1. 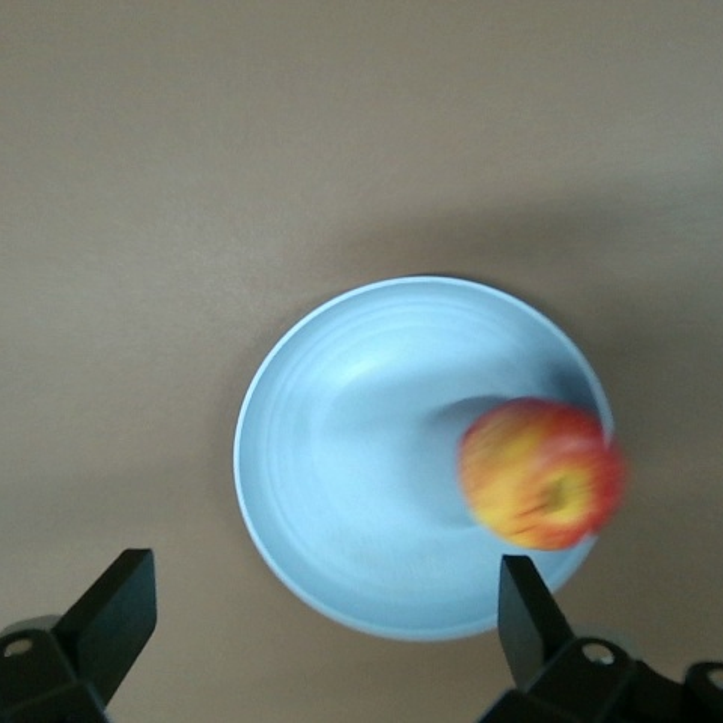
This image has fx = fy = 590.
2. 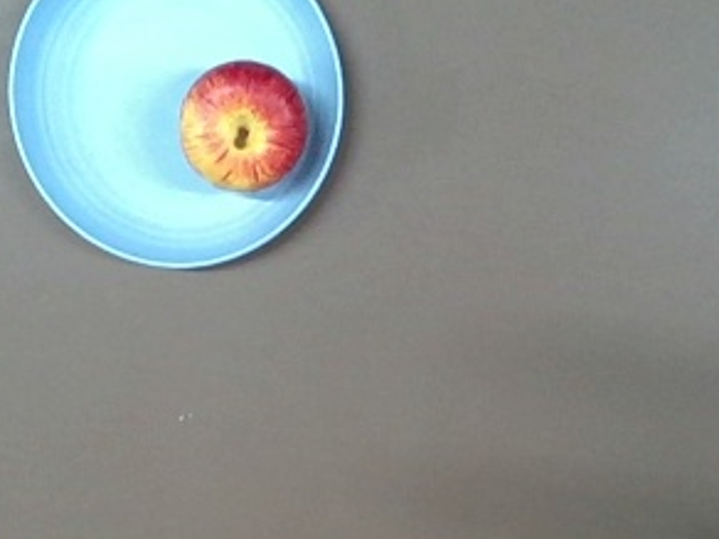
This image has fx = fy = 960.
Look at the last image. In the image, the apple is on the left.
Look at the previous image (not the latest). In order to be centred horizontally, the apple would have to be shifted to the left.
